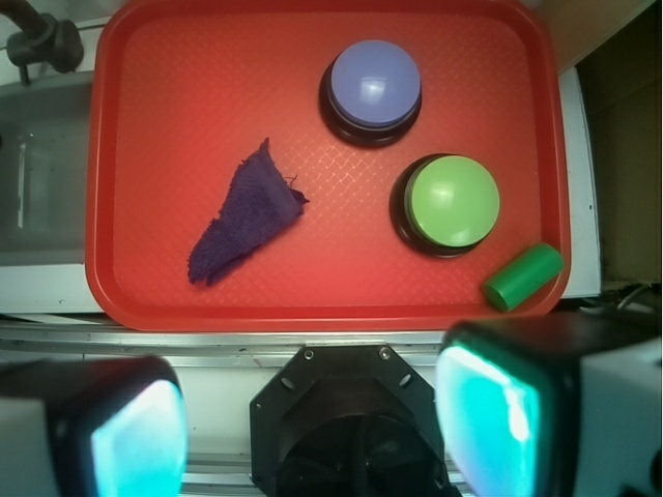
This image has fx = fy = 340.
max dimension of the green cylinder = 2.8 inches.
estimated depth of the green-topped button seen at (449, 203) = 10.2 inches.
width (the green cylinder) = 1.3 inches.
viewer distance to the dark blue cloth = 11.2 inches.
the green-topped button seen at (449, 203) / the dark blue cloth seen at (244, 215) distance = 6.4 inches.
